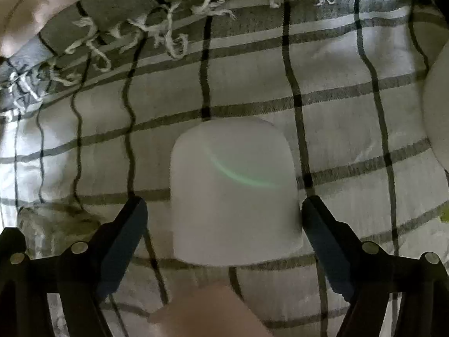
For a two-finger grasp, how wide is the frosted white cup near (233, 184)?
about 62 mm

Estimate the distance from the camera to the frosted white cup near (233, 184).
about 105 mm

